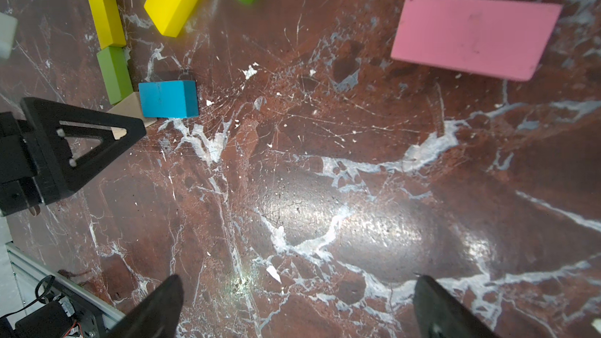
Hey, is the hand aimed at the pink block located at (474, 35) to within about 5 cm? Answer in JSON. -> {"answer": false}
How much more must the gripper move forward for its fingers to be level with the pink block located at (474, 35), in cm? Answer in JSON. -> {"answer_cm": 6}
